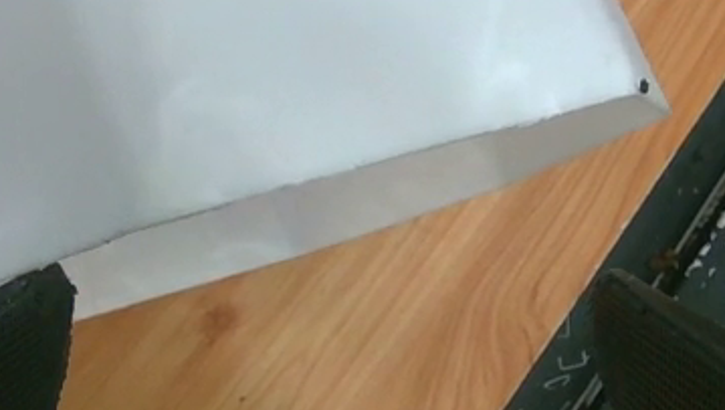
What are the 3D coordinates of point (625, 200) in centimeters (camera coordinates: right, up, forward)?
(11.5, 0.2, 38.7)

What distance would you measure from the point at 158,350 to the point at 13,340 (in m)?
0.21

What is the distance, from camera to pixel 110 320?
1.058ft

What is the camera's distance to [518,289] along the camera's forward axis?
369mm

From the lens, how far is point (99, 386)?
319 mm

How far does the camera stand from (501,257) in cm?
36.8

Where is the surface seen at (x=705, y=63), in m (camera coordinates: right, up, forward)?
(0.158, 0.065, 0.404)

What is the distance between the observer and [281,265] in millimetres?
341

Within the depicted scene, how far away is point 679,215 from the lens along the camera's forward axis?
1.301ft

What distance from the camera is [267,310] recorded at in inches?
13.35

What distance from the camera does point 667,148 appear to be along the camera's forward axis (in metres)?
0.40

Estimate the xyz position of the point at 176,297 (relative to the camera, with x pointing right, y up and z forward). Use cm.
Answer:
(-7.1, -3.5, 33.0)

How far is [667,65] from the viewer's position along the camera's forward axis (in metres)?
0.40
